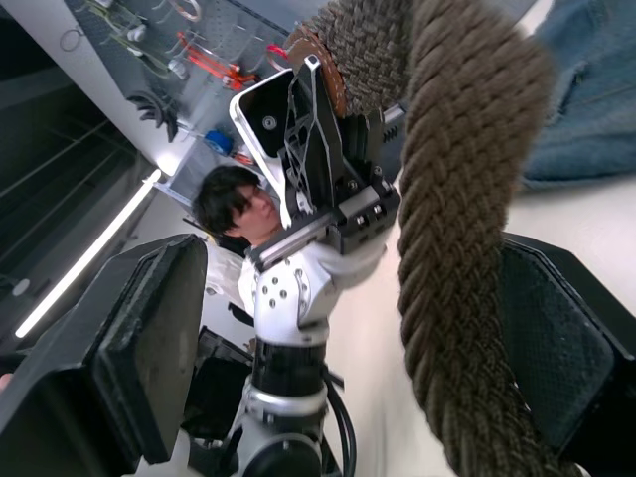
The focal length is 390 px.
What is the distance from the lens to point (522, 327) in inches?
2.90

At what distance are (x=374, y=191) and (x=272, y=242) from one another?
5.9cm

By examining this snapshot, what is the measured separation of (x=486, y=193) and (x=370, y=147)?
0.392 ft

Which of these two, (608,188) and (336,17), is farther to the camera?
(608,188)

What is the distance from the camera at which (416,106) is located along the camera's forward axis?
7.2cm

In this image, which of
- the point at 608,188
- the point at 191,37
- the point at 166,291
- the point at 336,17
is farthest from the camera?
the point at 191,37

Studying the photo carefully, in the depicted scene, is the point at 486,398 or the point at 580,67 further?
the point at 580,67

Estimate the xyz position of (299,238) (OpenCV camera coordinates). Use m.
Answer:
(-0.008, 0.002, 0.195)

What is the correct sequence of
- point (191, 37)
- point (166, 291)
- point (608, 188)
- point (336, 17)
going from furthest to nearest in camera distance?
point (191, 37), point (608, 188), point (336, 17), point (166, 291)

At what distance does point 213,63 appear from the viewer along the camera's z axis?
0.997 meters

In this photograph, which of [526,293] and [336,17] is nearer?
[526,293]

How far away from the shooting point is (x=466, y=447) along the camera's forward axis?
6.8 centimetres

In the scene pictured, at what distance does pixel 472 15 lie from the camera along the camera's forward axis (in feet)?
0.234

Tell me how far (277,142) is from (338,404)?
213 millimetres

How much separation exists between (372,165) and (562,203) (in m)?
0.191

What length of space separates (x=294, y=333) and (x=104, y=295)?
22.8 cm

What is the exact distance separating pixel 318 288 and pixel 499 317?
7.64 inches

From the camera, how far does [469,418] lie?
69 millimetres

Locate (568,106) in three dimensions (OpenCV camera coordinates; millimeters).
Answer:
(217, -108, 329)

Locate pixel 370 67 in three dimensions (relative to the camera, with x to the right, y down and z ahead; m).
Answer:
(0.017, -0.052, 0.123)

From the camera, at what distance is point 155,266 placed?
72 mm

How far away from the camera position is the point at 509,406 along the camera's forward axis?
0.232 feet

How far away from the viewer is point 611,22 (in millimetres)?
331
